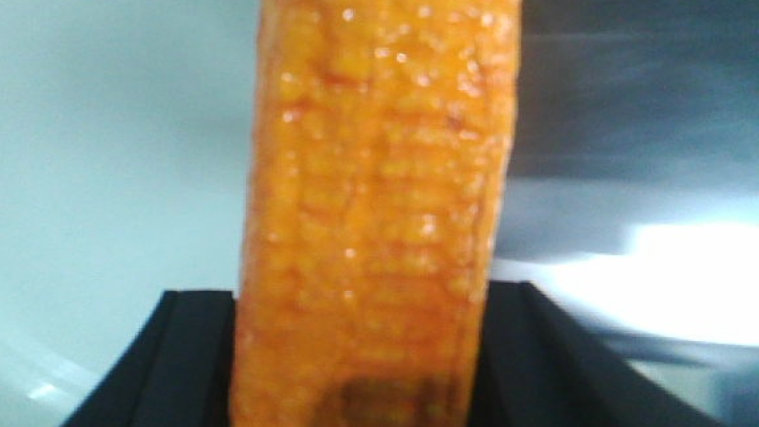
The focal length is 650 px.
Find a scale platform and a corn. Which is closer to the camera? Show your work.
Scale platform: at (653, 15), depth ≈ 16.7 cm
Corn: at (382, 188), depth ≈ 8.1 cm
Comparison: 8.1 < 16.7
Closer to the camera: corn
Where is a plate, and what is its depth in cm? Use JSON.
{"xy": [72, 94], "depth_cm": 21.4}
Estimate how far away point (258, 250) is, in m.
0.085
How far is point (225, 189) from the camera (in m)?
0.207
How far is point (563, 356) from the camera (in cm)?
8.8
